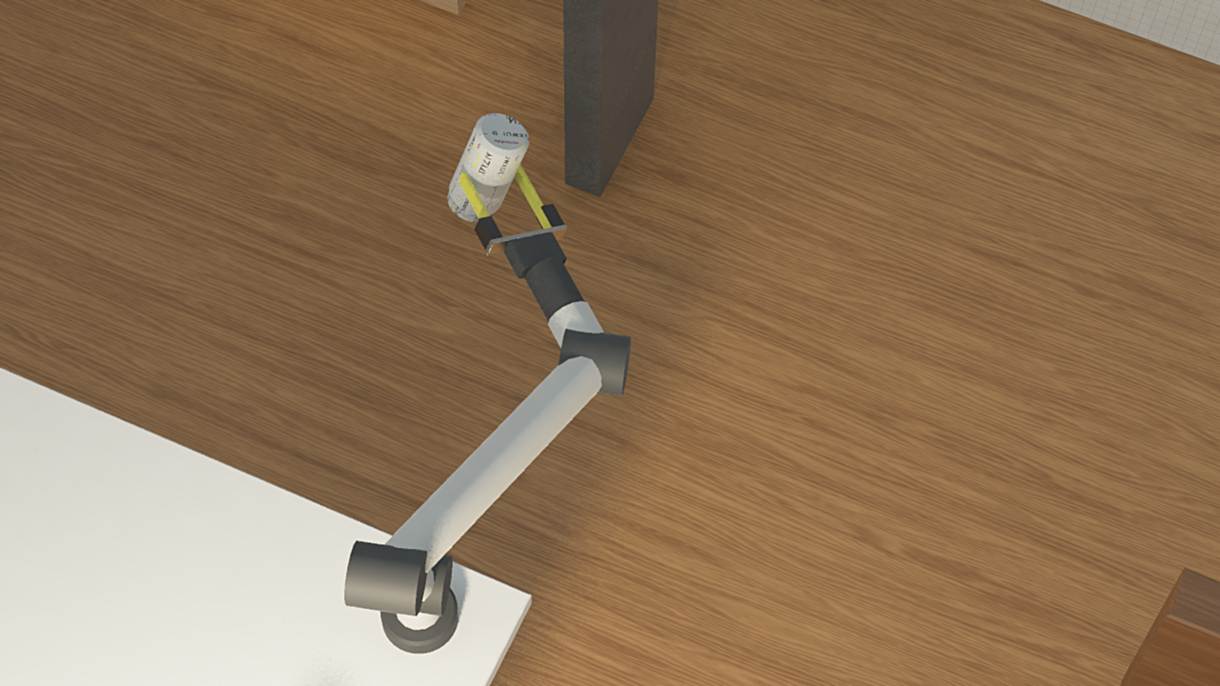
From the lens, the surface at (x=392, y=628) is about 2.9 metres away.
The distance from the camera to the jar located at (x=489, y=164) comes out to 2.9 metres.
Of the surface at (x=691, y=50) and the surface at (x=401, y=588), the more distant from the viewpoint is the surface at (x=691, y=50).
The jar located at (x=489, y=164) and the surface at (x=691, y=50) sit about 1.3 metres from each other.
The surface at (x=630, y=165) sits 4.0 metres from the camera.
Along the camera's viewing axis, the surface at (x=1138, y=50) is 4.2 metres out.
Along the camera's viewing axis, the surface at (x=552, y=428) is 2.8 metres out.
